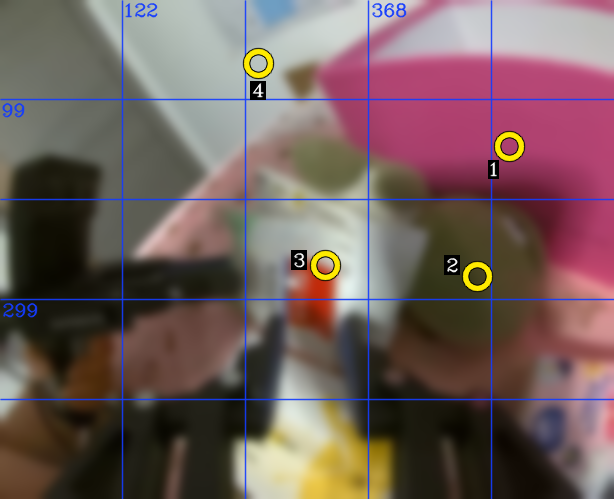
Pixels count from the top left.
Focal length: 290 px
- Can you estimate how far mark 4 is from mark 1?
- 62.2 centimeters
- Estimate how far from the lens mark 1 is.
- 8.4 centimeters
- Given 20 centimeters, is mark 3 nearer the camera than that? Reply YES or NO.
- YES
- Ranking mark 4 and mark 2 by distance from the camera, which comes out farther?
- mark 4
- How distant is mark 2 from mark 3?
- 6.5 centimeters
